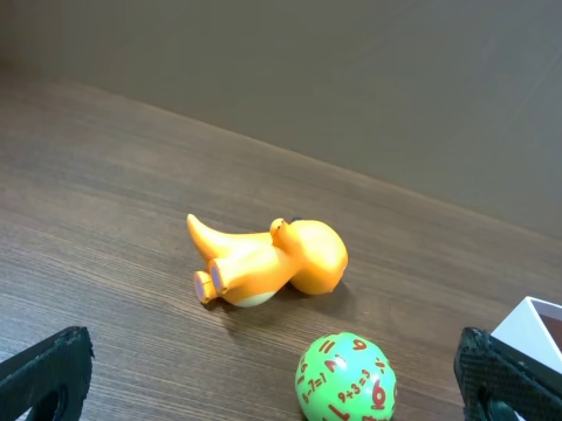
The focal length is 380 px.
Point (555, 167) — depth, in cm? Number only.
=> 58
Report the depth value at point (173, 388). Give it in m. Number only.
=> 0.25
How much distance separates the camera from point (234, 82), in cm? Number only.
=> 59
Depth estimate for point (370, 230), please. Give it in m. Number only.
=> 0.49
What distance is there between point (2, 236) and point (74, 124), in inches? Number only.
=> 9
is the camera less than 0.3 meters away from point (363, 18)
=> no
